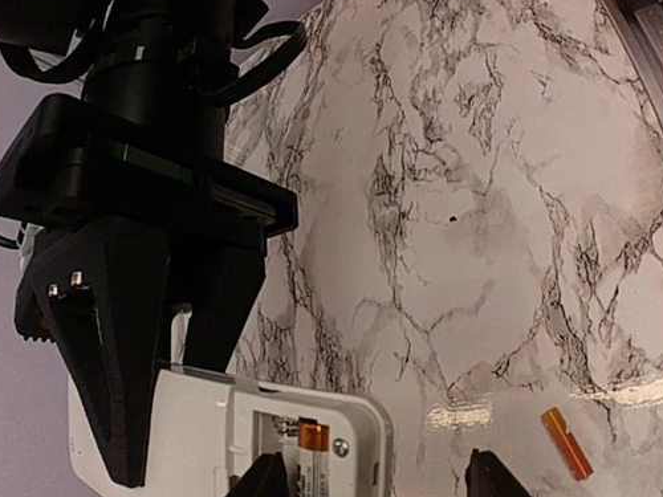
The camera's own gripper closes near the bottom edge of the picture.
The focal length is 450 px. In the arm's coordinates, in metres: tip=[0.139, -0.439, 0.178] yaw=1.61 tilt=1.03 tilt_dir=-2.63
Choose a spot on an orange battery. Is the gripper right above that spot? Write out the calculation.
Orange battery: at (570, 451)
Going straight down, the gripper lands at: (376, 475)
Offset right in the picture: about 0.004 m
Offset up in the picture: about -0.004 m
Picture right, in the arm's axes = (cos(yaw), sin(yaw)) = (cos(1.61), sin(1.61)) = (-0.039, 0.999)
Picture up, in the arm's axes = (-sin(yaw), cos(yaw)) = (-0.999, -0.039)
Move = offset right * picture right + offset up * picture up = 0.004 * (-0.039, 0.999) + (-0.004) * (-0.999, -0.039) = (0.004, 0.004) m
Target = tip + move = (0.139, -0.439) + (0.004, 0.004) = (0.143, -0.435) m
Length of the move = sqrt(0.004^2 + 0.004^2) = 0.006 m
Lined up (within 0.02 m)? 0.006 < 0.02, so yes
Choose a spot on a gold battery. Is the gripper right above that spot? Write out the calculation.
Gold battery: at (312, 495)
Going straight down, the gripper lands at: (376, 475)
Offset right in the picture: about -0.003 m
Offset up in the picture: about -0.003 m
Picture right, in the arm's axes = (cos(yaw), sin(yaw)) = (cos(1.61), sin(1.61)) = (-0.039, 0.999)
Picture up, in the arm's axes = (-sin(yaw), cos(yaw)) = (-0.999, -0.039)
Move = offset right * picture right + offset up * picture up = -0.003 * (-0.039, 0.999) + (-0.003) * (-0.999, -0.039) = (0.003, -0.003) m
Target = tip + move = (0.139, -0.439) + (0.003, -0.003) = (0.142, -0.442) m
Length of the move = sqrt(0.003^2 + (-0.003)^2) = 0.004 m
Lined up (within 0.02 m)? 0.004 < 0.02, so yes
